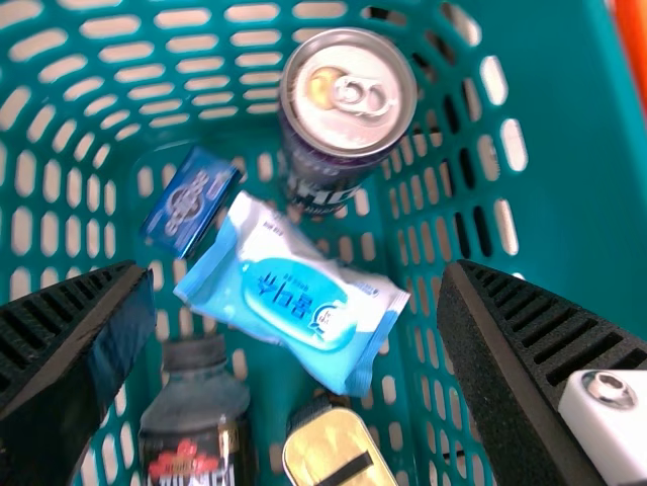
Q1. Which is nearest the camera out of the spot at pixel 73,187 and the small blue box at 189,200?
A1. the spot at pixel 73,187

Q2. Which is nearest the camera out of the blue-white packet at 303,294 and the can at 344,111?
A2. the can

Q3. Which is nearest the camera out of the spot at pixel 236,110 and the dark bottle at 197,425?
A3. the dark bottle at 197,425

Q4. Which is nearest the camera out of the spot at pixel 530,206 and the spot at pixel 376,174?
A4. the spot at pixel 530,206

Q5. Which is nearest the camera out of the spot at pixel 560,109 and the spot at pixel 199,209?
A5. the spot at pixel 560,109

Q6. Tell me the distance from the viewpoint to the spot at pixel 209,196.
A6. around 277mm

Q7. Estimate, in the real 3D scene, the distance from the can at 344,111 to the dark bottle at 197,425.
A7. around 191mm

